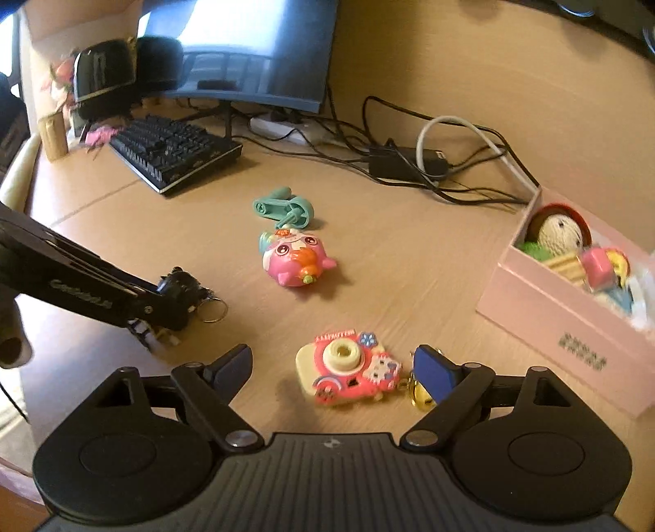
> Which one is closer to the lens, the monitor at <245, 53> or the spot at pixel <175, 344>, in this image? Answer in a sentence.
Of the monitor at <245, 53> and the spot at pixel <175, 344>, nearest the camera position is the spot at pixel <175, 344>.
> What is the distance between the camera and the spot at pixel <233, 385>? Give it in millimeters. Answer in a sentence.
The camera sees the spot at pixel <233, 385> at a depth of 106 mm.
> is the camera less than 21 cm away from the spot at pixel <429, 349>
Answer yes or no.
Yes
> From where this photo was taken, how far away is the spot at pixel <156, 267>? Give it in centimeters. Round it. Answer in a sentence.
Along the camera's viewing axis, the spot at pixel <156, 267> is 25 cm out.
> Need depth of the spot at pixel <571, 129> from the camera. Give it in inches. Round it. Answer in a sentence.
In camera coordinates, the spot at pixel <571, 129> has a depth of 10 in.
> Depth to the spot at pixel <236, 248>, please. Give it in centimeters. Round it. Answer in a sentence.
The spot at pixel <236, 248> is at a depth of 28 cm.
